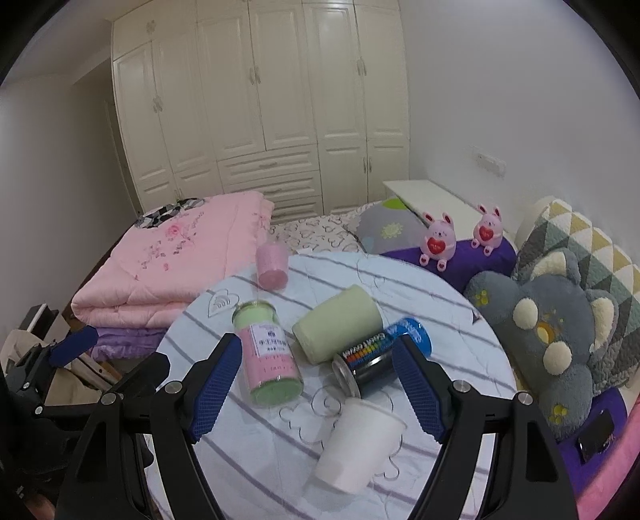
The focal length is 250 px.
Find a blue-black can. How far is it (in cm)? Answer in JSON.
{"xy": [363, 369], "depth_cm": 24.4}
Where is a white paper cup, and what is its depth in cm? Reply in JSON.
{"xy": [367, 432], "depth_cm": 18.2}
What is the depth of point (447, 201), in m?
1.302
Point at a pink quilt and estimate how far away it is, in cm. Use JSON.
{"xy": [159, 269], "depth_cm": 82.2}
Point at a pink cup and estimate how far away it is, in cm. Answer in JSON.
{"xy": [272, 257], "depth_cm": 43.5}
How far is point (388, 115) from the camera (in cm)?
160.2
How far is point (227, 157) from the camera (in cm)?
164.5
